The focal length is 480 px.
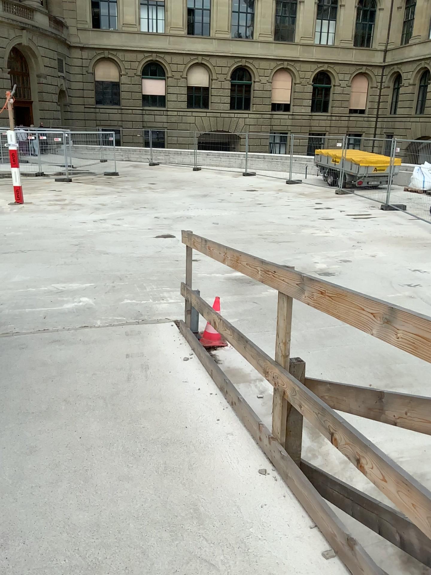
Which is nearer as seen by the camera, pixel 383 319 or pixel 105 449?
pixel 383 319

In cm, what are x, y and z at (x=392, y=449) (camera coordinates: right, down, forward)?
(128, 118, 347)

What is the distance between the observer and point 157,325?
499 cm

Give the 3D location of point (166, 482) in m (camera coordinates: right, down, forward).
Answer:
(-0.25, 0.99, 2.42)

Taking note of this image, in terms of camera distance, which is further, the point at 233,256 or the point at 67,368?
the point at 67,368

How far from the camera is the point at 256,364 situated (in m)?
2.60

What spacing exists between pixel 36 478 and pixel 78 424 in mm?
567

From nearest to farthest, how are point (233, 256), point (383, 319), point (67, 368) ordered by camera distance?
point (383, 319) < point (233, 256) < point (67, 368)

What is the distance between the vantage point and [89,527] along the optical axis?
6.88 feet

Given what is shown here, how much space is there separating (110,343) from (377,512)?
3072 mm

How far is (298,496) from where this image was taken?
7.17 ft

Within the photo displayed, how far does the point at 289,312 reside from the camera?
2.33 meters

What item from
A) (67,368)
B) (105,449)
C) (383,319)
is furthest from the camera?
(67,368)

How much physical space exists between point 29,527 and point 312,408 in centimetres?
135

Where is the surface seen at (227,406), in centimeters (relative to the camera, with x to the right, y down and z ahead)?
(7, 82, 324)

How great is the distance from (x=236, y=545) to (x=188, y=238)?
2.51 metres

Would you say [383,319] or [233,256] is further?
[233,256]

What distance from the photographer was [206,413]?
316 cm

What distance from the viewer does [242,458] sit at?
2635 millimetres

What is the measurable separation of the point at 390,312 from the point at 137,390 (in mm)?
2374

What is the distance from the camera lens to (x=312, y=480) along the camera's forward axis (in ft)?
7.43

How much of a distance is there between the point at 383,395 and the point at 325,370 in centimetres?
266

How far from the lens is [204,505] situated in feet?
7.34
